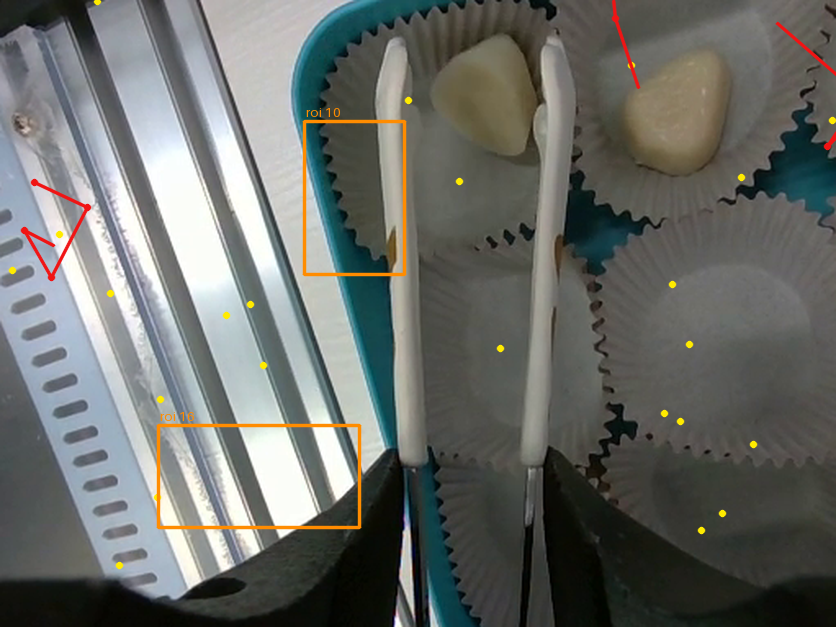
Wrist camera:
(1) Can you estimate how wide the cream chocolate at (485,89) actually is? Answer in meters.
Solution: 0.024 m
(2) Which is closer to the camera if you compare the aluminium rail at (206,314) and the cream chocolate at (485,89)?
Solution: The cream chocolate
